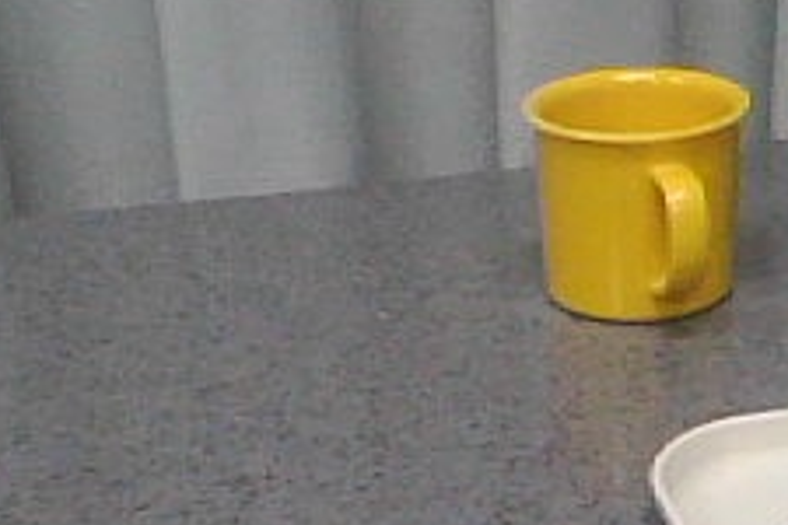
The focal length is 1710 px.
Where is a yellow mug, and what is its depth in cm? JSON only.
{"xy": [660, 173], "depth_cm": 55.5}
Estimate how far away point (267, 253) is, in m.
0.663
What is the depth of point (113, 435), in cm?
52.9
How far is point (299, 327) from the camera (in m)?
0.600
